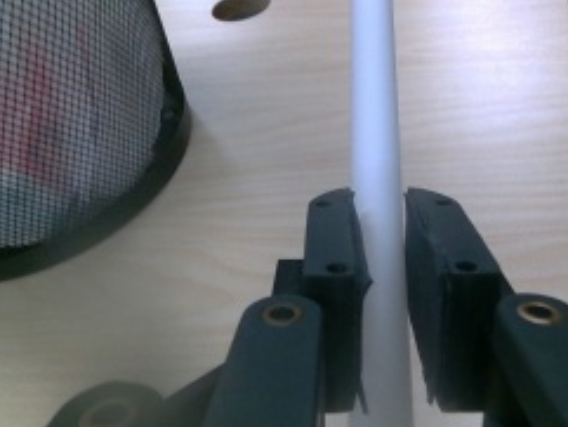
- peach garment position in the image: not in frame
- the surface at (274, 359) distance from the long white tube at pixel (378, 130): 7 cm
